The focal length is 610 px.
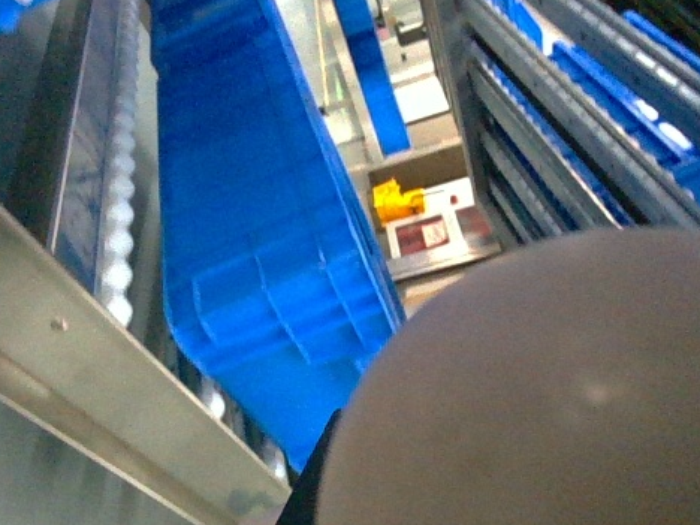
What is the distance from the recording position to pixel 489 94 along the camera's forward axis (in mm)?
1214

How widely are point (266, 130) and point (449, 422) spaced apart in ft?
1.826

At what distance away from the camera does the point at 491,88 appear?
1198 mm

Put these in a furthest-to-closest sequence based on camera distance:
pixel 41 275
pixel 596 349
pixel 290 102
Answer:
pixel 290 102 → pixel 41 275 → pixel 596 349

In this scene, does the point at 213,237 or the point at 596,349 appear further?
the point at 213,237

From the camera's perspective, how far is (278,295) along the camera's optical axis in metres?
0.448

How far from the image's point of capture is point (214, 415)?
448mm

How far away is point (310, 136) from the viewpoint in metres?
0.566

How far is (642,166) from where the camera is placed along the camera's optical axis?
808mm

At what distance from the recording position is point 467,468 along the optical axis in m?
0.062

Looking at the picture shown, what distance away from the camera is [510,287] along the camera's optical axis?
2.94 inches

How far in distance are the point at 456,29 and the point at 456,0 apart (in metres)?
0.053

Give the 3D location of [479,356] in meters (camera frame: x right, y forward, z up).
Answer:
(0.015, 0.068, -0.011)

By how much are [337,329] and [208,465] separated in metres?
0.147

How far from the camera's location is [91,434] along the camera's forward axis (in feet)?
1.259

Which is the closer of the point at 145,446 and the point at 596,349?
the point at 596,349

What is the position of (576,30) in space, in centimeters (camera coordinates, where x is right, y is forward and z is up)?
(27.5, 75.0, 28.2)

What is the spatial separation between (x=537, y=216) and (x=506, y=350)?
46.58 inches

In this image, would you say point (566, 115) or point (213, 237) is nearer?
point (213, 237)

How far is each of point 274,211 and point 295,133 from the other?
10.7 centimetres

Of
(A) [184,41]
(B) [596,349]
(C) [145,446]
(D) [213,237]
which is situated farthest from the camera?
(A) [184,41]

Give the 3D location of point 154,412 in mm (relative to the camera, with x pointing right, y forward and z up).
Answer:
(-132, 401, -102)
